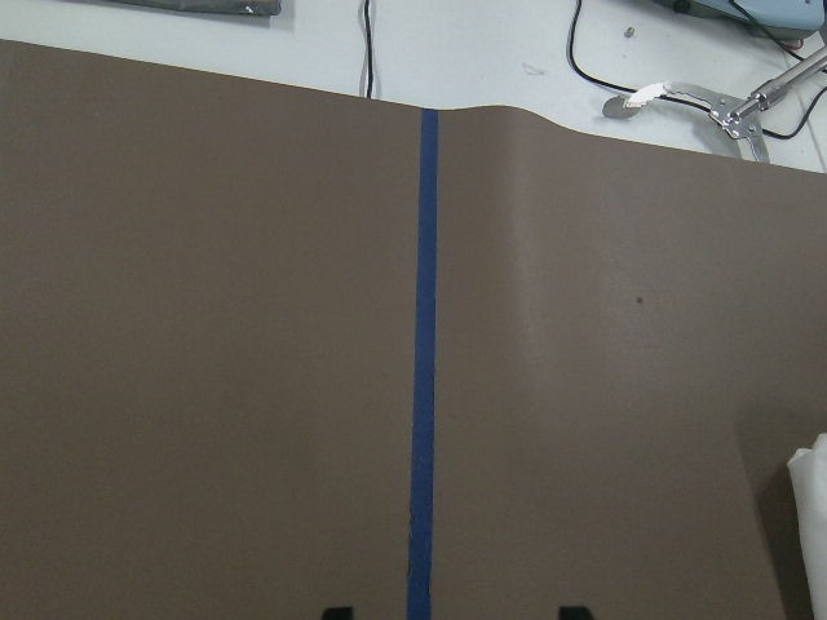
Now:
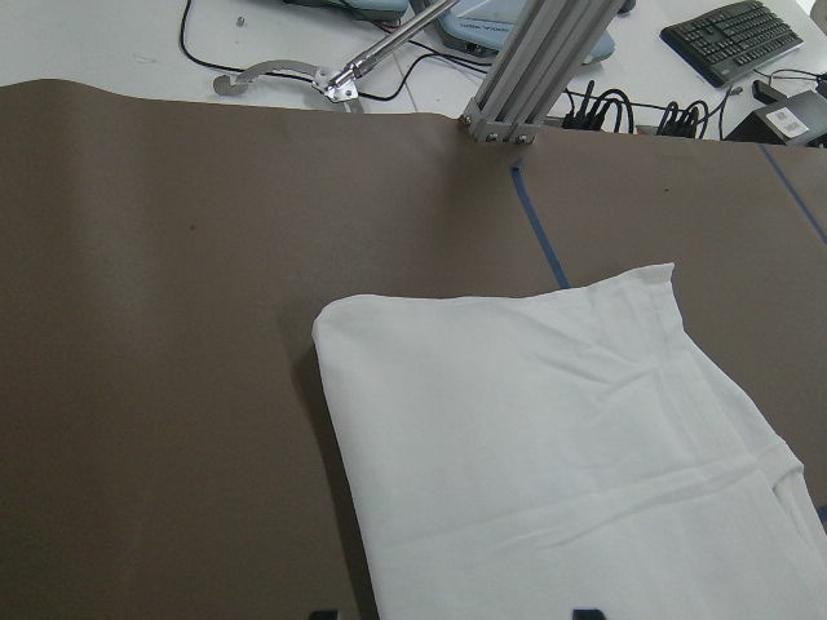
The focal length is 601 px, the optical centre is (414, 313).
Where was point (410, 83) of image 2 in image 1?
[813, 119]
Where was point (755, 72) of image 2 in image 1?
out of view
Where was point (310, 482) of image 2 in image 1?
out of view
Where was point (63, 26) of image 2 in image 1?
[460, 28]
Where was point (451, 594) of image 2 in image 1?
out of view
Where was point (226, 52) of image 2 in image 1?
[614, 67]
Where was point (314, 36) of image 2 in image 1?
[706, 54]
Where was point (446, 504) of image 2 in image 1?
out of view
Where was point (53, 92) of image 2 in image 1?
[503, 119]
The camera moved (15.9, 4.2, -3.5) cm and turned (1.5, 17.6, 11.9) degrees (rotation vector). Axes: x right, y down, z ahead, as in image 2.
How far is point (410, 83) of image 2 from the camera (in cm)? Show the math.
In image 1: (813, 119)
Lens distortion: small
Corrected for the turn = (813, 119) rotated by (-1.5, -17.6, -11.9) degrees = (547, 109)
Parallax in x = 547 - 410 = 137 px
Pixels from centre = 547 - 414 = 133 px
Depth = (focal length * move right - pixels from centre * move ahead) / parallax = (601 * 15.9 - 133 * (-3.5)) / 137 = (9555.9 - (-465.5)) / 137 = 10021.4 / 137 = 73.1 cm
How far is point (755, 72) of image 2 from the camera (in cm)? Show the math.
In image 1: out of view, so can't triangulate
Depth by eye: about 113.0 cm
